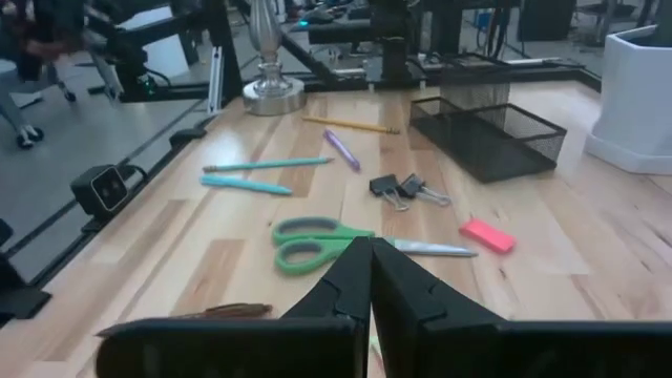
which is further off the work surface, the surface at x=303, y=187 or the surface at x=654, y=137 the surface at x=654, y=137
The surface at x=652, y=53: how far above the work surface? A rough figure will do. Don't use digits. thirteen centimetres
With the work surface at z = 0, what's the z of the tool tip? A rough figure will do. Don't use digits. sixteen centimetres
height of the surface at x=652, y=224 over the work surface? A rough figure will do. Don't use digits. zero centimetres
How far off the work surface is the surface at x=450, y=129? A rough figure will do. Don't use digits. three centimetres
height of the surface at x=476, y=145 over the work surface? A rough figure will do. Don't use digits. three centimetres
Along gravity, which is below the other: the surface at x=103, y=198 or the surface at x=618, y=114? the surface at x=103, y=198
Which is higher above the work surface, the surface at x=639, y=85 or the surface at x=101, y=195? the surface at x=639, y=85
